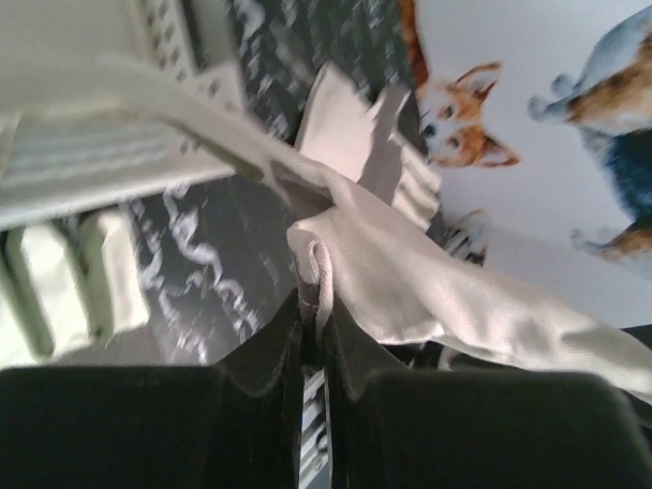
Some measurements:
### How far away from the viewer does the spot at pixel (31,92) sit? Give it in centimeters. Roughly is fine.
23 cm

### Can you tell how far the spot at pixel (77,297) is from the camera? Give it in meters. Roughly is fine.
0.26 m

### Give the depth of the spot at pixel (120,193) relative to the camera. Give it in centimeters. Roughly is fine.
22 cm

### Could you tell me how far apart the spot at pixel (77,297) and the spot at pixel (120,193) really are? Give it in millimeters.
88 mm

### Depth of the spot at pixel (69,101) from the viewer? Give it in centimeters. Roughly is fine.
24 cm

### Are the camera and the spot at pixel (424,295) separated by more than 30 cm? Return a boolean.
false

